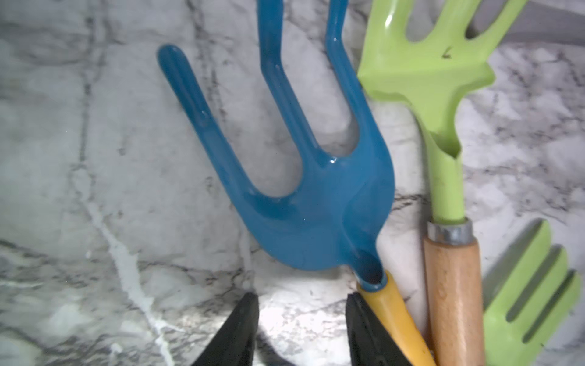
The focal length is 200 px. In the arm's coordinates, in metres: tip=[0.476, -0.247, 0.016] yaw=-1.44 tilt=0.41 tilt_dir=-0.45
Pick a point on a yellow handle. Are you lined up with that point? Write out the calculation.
Yellow handle: pixel (387, 304)
Going straight down, the gripper lands at: (297, 298)
Error right in the image ≈ 0.037 m
Error up in the image ≈ 0.003 m
Image right, in the arm's axes = (cos(yaw), sin(yaw)) = (cos(-1.44), sin(-1.44)) = (0.130, -0.991)
Image up, in the arm's axes = (-sin(yaw), cos(yaw)) = (0.991, 0.130)
Move = error right · image right + error up · image up = 0.037 · (0.130, -0.991) + 0.003 · (0.991, 0.130) = (0.008, -0.036) m
Goal = tip + move = (0.476, -0.247) + (0.008, -0.036) = (0.484, -0.283) m
Distance to move = √(0.008² + (-0.036)²) = 0.037 m
Lined up (within 0.02 m)? 0.037 ≥ 0.02, so no
